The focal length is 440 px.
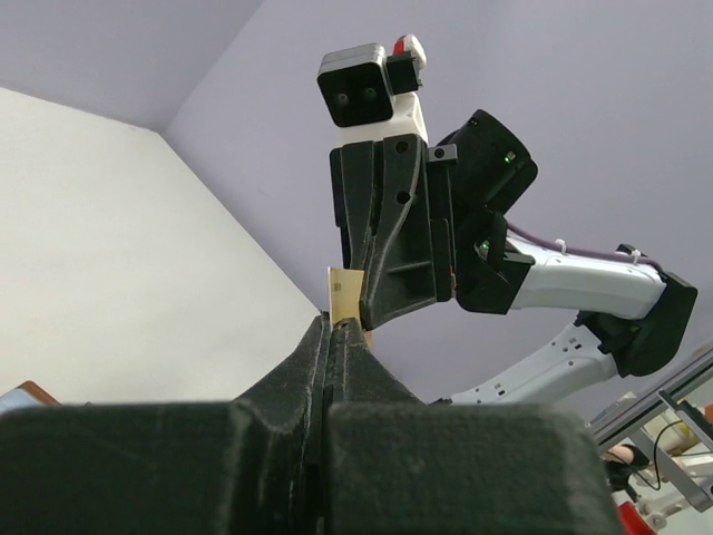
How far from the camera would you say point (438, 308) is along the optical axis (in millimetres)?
840

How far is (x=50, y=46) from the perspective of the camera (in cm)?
62.2

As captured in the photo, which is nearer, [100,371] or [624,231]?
[100,371]

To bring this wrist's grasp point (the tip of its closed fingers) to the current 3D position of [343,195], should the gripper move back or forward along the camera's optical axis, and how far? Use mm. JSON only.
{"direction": "forward", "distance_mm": 128}

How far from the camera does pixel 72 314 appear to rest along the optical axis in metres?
0.417

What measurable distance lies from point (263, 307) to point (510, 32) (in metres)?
0.625

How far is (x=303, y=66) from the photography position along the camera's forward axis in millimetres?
852

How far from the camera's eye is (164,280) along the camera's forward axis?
564 mm

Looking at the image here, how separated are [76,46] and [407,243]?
26.88 inches

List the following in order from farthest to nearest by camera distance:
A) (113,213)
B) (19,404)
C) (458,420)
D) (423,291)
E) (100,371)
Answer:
(113,213) > (100,371) > (19,404) > (423,291) > (458,420)

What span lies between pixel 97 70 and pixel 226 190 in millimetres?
309

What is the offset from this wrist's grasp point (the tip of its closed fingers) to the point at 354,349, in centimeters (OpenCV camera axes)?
(0.5, 0.0, -3.9)

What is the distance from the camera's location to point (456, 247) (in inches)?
14.22

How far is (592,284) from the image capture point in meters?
0.423

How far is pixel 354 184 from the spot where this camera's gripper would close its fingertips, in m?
0.132

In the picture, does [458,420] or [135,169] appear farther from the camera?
[135,169]

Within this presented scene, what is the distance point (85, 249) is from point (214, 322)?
175 millimetres

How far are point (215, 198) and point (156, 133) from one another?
0.197 meters

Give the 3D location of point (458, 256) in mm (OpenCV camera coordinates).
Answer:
(82, -13, 362)

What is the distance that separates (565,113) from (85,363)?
77.1cm

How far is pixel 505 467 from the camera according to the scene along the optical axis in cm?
3.1

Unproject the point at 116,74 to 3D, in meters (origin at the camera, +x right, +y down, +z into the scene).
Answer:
(-0.416, -0.340, 0.739)

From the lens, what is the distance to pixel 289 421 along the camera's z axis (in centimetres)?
6.3

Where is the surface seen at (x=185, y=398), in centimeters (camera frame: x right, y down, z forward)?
(-18.0, 13.0, 44.8)

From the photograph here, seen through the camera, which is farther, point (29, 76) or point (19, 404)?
point (29, 76)

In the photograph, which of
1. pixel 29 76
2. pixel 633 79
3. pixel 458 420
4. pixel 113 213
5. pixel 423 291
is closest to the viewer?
pixel 458 420

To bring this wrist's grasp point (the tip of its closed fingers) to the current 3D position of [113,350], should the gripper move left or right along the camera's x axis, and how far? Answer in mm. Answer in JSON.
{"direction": "left", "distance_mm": 234}
